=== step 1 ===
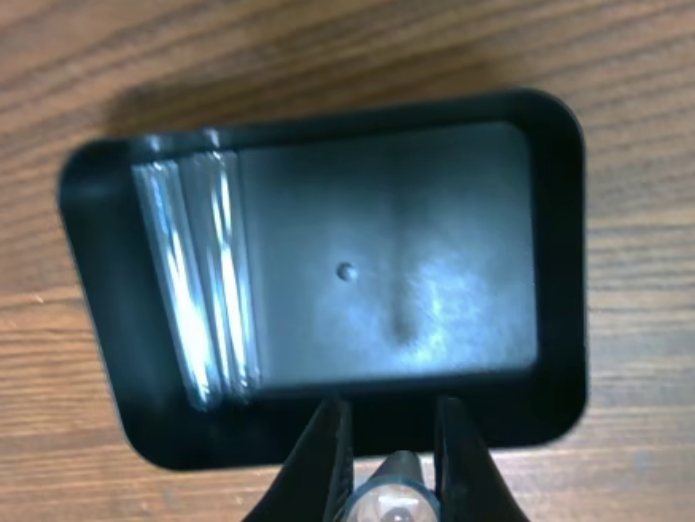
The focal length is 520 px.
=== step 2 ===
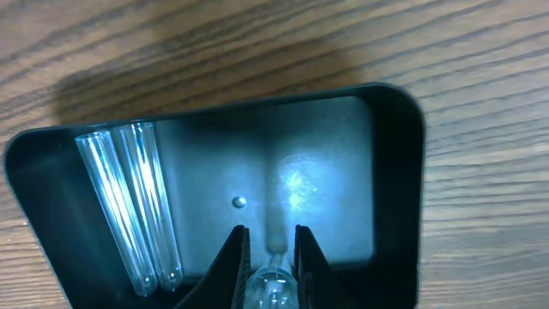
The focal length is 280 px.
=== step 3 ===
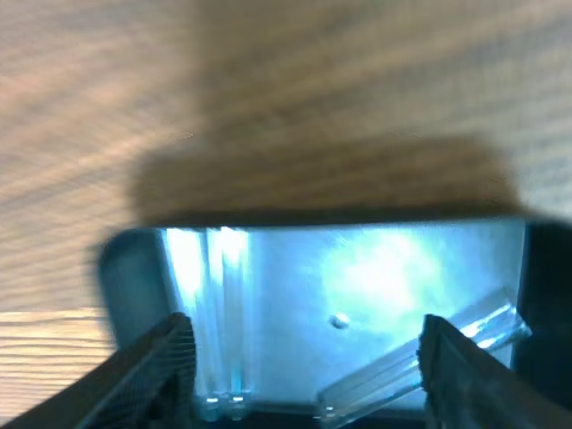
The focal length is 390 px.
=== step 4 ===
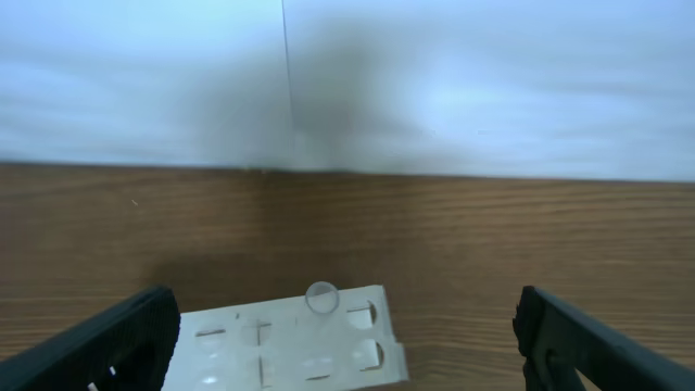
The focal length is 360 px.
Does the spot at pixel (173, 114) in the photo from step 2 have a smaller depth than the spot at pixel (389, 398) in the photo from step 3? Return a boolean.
true
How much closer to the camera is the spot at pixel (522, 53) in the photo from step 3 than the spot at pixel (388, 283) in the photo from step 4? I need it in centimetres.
16.2
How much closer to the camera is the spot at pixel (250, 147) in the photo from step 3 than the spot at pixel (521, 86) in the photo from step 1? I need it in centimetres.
2.9
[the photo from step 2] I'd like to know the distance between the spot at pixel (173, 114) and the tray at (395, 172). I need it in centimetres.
12.3
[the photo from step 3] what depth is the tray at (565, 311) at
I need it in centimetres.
14.0
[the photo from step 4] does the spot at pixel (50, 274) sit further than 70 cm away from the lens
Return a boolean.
false
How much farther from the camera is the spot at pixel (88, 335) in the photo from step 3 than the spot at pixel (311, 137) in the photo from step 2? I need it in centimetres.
6.7
